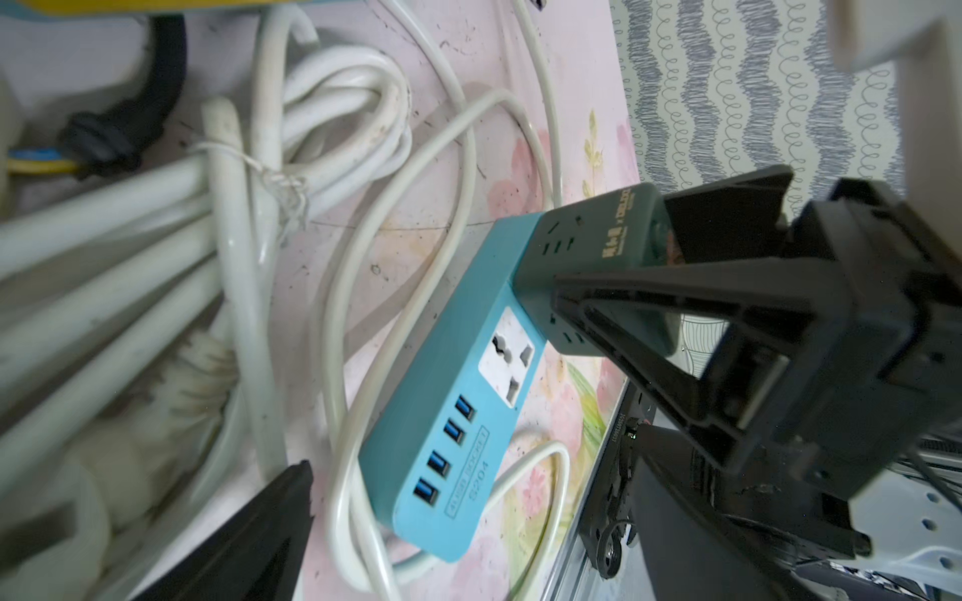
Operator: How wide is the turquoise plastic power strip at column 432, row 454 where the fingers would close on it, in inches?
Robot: Best guess: 2.2 inches.
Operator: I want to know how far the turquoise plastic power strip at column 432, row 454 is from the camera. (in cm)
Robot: The camera is 12.5 centimetres from the turquoise plastic power strip at column 432, row 454.
